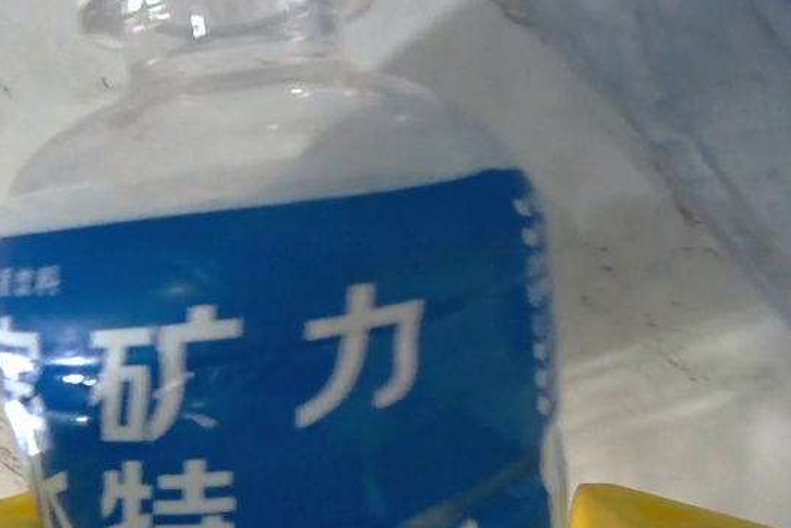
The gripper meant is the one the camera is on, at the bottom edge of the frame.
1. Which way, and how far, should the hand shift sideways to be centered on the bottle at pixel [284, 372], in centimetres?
Taken left-right from the claw, the bottle at pixel [284, 372] is located 0.6 centimeters left.
